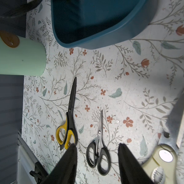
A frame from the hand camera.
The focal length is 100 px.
remaining fingertip advance to the pale green cup near (3, 55)? Answer in cm.
18.7 cm
How far laterally do the gripper fingers have to travel to be aligned with the pale green cup near (3, 55)? Answer in cm.
left: 22.6 cm
